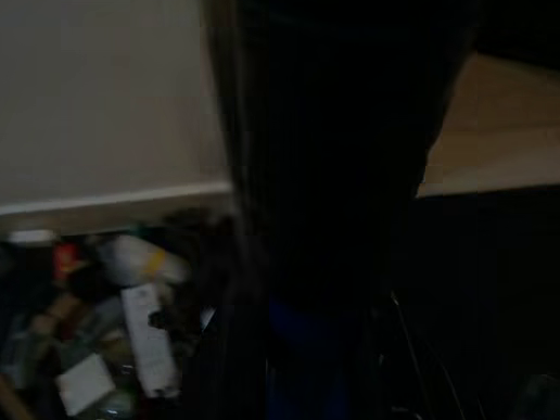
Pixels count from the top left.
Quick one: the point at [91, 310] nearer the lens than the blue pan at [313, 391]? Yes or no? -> No.
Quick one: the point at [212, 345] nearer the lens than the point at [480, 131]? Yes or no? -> Yes.
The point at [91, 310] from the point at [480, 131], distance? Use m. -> About 0.818 meters.
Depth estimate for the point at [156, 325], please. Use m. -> I'd estimate 0.646 meters.
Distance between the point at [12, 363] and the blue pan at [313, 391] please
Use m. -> Just about 0.680 meters.
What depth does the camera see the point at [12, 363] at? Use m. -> 0.604 meters, roughly.
